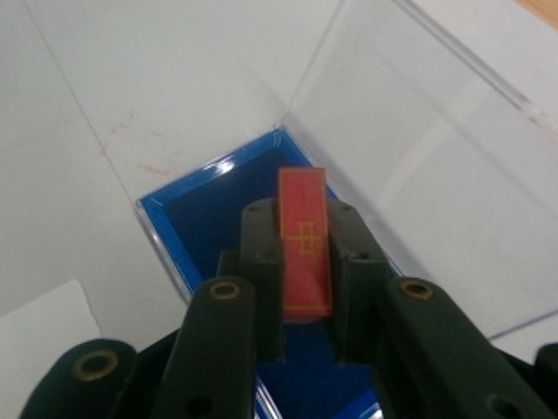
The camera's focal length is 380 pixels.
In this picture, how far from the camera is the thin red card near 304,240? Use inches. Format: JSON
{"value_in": 3.5}
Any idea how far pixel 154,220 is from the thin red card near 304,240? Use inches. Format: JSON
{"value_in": 4.2}
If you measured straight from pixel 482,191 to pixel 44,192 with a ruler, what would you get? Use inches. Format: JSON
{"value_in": 9.3}
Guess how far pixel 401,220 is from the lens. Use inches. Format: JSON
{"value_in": 7.8}
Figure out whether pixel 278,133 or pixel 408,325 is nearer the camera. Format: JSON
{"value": "pixel 408,325"}
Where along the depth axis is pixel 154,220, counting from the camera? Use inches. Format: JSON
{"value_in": 6.9}
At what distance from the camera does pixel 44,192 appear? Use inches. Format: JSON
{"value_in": 7.8}
